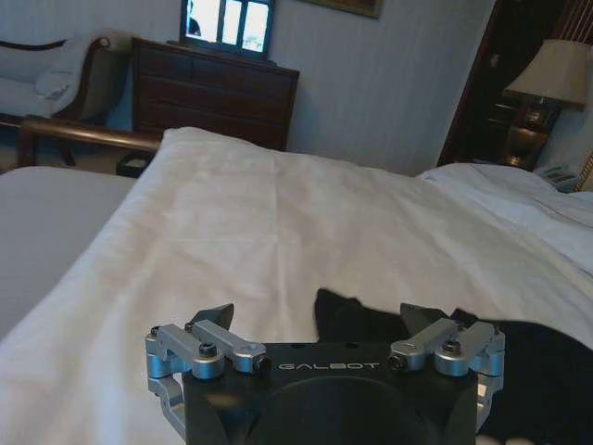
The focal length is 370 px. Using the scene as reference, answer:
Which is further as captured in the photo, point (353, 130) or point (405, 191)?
point (353, 130)

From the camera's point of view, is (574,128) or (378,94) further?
(378,94)

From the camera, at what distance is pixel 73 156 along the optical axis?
2618 mm

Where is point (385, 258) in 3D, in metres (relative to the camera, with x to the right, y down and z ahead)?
(0.167, 0.057, 0.694)

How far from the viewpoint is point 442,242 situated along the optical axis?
826 mm

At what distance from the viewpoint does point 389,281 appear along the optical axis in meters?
0.620

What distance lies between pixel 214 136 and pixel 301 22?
2160 millimetres

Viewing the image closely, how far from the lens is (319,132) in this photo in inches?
131.10

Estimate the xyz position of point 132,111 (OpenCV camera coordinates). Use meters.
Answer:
(-1.192, -0.840, 2.627)

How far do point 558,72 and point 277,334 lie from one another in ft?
7.526

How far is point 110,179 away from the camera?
122.9 cm

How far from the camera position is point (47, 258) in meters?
0.779

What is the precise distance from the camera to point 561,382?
0.450 meters

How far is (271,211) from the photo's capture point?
2.499 feet

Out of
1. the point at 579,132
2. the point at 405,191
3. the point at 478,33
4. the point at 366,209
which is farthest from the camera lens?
the point at 478,33

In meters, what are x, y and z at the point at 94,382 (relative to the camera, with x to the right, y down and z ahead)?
(-0.189, 0.143, 0.337)

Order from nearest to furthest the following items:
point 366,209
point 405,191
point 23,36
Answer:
point 366,209
point 405,191
point 23,36

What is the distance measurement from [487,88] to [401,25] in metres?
0.916

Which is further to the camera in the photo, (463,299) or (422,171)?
(422,171)

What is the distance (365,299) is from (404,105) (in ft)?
10.321

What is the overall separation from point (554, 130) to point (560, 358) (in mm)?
2348

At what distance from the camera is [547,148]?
231.9cm

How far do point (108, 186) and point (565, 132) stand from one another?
8.184 ft
